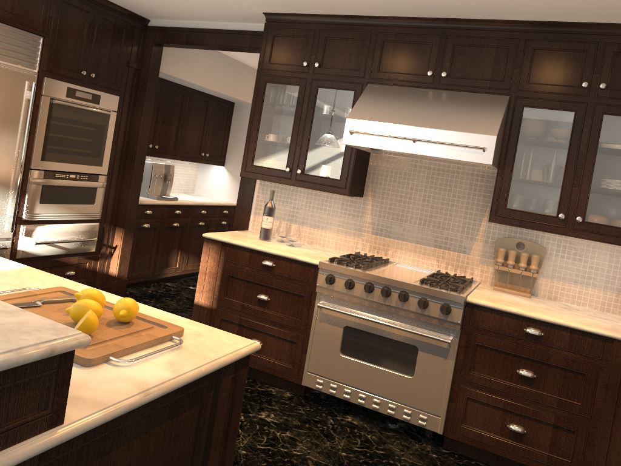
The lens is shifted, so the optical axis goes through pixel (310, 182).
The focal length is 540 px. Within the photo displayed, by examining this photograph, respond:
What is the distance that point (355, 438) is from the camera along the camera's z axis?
306cm

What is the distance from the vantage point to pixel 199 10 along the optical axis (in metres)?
4.29

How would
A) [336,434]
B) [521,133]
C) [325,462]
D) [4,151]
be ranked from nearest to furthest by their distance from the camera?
[325,462] < [336,434] < [521,133] < [4,151]

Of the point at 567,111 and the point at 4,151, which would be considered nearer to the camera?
the point at 567,111

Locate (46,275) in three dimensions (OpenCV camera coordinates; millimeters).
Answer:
(-1015, 357, 2062)

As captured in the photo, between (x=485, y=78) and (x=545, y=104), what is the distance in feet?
1.30

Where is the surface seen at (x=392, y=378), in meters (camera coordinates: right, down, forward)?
(0.49, 1.17, 3.20)

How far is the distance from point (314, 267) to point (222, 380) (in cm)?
193

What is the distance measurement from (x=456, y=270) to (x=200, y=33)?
291 cm

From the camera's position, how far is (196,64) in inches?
219

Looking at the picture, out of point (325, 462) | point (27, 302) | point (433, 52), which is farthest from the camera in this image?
point (433, 52)

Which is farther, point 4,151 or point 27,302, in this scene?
point 4,151

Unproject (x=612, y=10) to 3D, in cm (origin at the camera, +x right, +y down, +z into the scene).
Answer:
(163, -93, 289)

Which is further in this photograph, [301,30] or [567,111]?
[301,30]

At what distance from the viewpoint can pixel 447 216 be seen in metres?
3.72

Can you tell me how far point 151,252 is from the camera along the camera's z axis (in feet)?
17.9

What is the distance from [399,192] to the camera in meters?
3.87

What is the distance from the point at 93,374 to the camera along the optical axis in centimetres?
128

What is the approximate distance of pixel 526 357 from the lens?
2921mm

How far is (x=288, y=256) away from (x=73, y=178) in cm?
209

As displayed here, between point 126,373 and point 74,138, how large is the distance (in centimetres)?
351

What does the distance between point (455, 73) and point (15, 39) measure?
3087mm

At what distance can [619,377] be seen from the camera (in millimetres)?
2727
